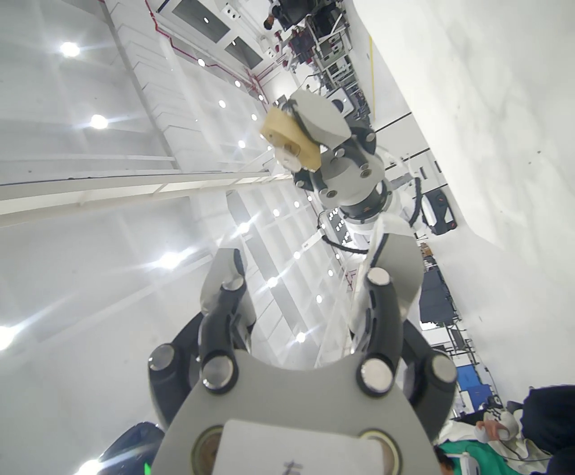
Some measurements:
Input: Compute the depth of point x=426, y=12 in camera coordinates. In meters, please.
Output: 0.237 m
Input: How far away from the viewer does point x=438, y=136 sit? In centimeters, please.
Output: 41.0 cm
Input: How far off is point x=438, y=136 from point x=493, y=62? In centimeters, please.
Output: 25.8 cm
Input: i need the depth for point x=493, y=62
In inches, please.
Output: 7.0 in
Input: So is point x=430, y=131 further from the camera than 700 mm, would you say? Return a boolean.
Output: false
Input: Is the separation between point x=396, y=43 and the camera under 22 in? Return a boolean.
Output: true
